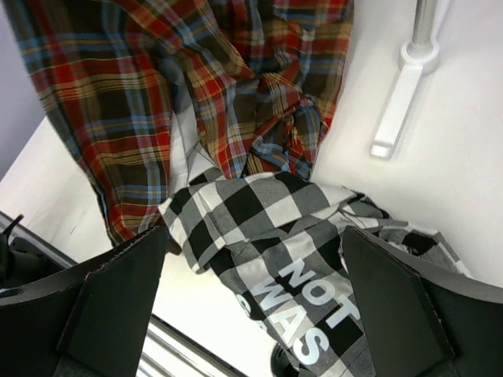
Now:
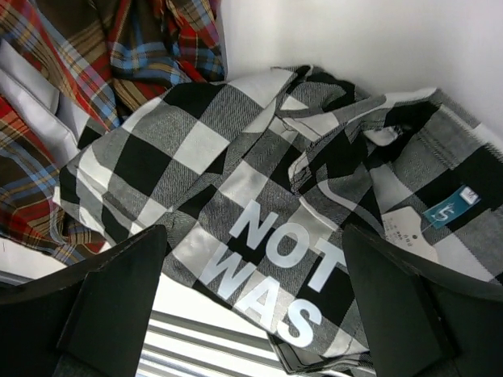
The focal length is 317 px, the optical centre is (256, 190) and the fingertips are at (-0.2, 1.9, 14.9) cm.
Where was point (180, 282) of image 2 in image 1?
[232, 288]
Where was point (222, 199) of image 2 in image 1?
[282, 248]
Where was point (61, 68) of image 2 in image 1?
[219, 135]
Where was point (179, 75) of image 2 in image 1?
[288, 167]
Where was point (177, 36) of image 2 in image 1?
[289, 148]
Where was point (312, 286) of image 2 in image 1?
[328, 323]
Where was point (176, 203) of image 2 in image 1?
[252, 238]
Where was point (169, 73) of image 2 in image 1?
[282, 163]
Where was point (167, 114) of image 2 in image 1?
[274, 183]
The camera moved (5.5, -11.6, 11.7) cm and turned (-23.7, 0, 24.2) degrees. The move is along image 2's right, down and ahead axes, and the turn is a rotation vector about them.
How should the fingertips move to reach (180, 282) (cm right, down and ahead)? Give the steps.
In image 1: (232, 288)
Lens distortion: small
Corrected for the turn = (232, 288) rotated by (23.7, 0, -24.2) degrees = (247, 159)
Disparity in y = 159 - 282 = -123 px
Pixels from centre = 159 - 190 = -31 px
Depth = (focal length * move down - pixels from centre * move ahead) / disparity = (317 * (-11.6) - (-31) * 11.7) / (-123) = (-3677.2 - (-362.7)) / (-123) = -3314.5 / (-123) = 26.9 cm
Right of the camera = (x - centre x) * depth / focal length = (180 - 256) * 26.9 / 317 = -6.4 cm
Down from the camera = (y - centre y) * depth / focal length = (282 - 190) * 26.9 / 317 = 7.8 cm
Offset = (right, down, depth) - fingertips = (-6.4, 7.8, 26.9) - (-0.2, 1.9, 14.9) = (-6.2, 5.9, 12.0) cm
Between the fingers? no
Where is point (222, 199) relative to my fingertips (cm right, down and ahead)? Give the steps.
In image 1: (282, 248)
Lens distortion: small
Corrected for the turn = (282, 248) rotated by (23.7, 0, -24.2) degrees = (276, 103)
Disparity in y = 103 - 199 = -96 px
Pixels from centre = 103 - 190 = -87 px
Depth = (focal length * move down - pixels from centre * move ahead) / disparity = (317 * (-11.6) - (-87) * 11.7) / (-96) = (-3677.2 - (-1017.9)) / (-96) = -2659.3 / (-96) = 27.7 cm
Right of the camera = (x - centre x) * depth / focal length = (222 - 256) * 27.7 / 317 = -3.0 cm
Down from the camera = (y - centre y) * depth / focal length = (199 - 190) * 27.7 / 317 = 0.8 cm
Offset = (right, down, depth) - fingertips = (-3.0, 0.8, 27.7) - (-0.2, 1.9, 14.9) = (-2.8, -1.1, 12.8) cm
Between the fingers? no
